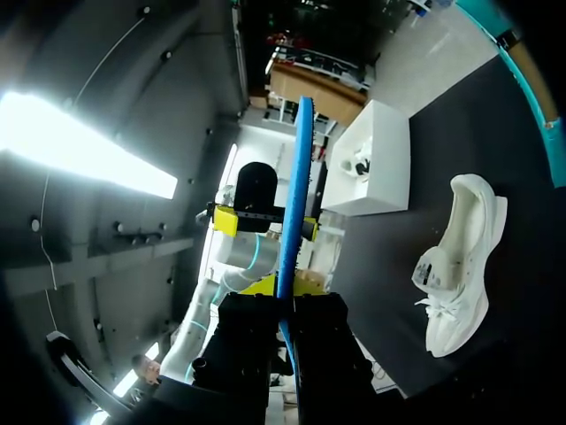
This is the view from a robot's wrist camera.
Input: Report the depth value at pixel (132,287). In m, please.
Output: 2.53 metres.
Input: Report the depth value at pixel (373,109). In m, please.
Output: 0.43 metres.
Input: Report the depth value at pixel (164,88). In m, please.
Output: 2.18 metres.
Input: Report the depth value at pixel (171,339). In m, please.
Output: 3.08 metres.
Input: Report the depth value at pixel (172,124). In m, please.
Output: 2.88 metres.
